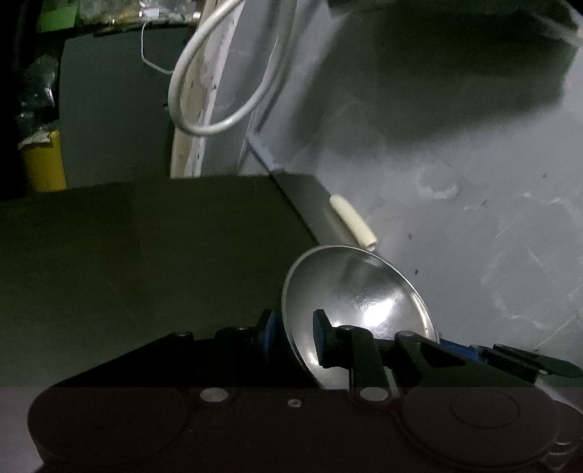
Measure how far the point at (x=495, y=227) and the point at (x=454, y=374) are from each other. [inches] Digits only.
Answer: 8.3
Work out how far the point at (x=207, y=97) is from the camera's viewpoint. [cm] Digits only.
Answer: 46.7
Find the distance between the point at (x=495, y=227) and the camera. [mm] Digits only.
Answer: 206
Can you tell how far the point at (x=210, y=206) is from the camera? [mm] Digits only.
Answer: 285
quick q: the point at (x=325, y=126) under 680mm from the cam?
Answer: yes
